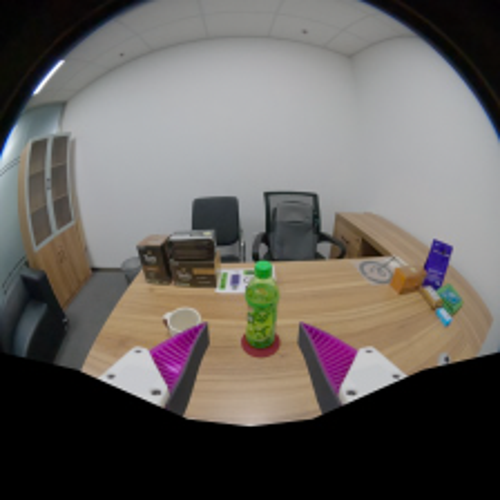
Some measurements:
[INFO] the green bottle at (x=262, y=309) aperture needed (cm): 5.2
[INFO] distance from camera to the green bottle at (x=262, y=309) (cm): 33.5
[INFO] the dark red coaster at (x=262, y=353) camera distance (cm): 37.8
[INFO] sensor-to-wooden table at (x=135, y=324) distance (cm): 43.3
